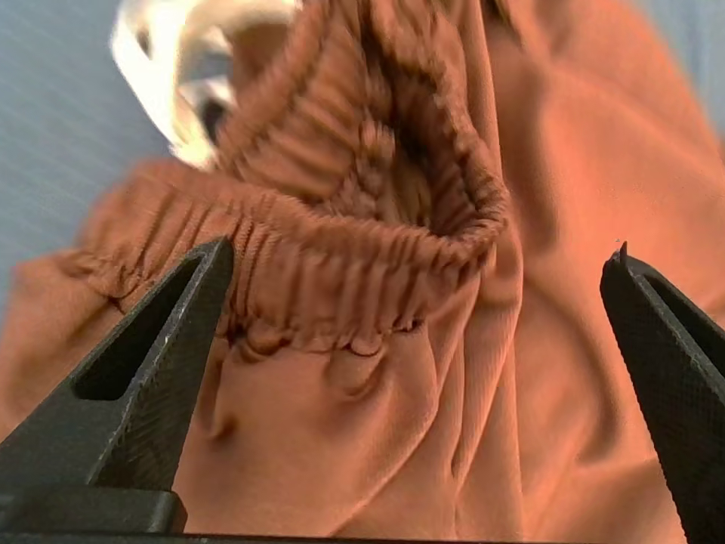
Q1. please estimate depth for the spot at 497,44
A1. About 0.202 m.

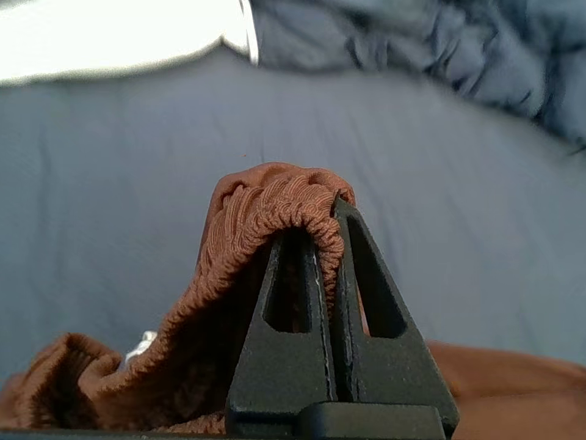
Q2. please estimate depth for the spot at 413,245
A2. About 0.589 m.

